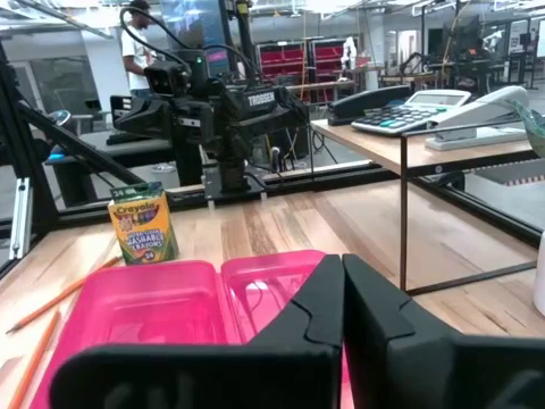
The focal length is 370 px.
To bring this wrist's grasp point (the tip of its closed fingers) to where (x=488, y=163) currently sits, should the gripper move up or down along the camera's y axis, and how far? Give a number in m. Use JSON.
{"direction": "up", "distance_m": 0.062}

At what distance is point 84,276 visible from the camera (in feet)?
1.819

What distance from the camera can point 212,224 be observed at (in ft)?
2.282

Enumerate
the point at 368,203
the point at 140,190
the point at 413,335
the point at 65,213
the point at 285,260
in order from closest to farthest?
1. the point at 413,335
2. the point at 285,260
3. the point at 140,190
4. the point at 368,203
5. the point at 65,213

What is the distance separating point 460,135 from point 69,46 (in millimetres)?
4306

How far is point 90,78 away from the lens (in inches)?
153.93

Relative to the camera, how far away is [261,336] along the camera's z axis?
0.203 ft

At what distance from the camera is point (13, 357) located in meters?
0.394

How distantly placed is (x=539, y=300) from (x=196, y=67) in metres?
0.576

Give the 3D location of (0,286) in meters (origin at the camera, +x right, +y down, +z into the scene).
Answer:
(-0.388, 0.118, 0.554)

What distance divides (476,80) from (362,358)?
4.666 meters

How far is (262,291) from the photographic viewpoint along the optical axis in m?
0.452

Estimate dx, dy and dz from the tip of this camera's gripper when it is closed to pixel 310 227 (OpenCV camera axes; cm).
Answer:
(4.7, 2.0, 51.6)

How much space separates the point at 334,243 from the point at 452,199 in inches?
10.42

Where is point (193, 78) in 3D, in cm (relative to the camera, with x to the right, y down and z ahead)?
(-12.9, -20.7, 62.1)

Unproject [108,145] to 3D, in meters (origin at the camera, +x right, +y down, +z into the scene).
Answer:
(-0.591, -0.212, 1.382)

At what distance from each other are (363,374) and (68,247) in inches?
27.82

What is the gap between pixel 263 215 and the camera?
0.710m

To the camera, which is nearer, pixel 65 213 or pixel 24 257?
pixel 24 257

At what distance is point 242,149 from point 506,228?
1.536 feet

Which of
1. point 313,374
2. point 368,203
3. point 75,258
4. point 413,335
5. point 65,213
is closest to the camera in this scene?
point 313,374

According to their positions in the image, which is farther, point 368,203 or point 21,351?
point 368,203

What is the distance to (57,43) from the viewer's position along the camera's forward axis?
12.319ft

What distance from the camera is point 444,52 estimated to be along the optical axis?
387.2cm

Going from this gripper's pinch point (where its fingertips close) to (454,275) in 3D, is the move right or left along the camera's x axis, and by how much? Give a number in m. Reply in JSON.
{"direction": "right", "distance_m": 0.205}

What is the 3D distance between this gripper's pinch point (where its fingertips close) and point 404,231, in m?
0.305
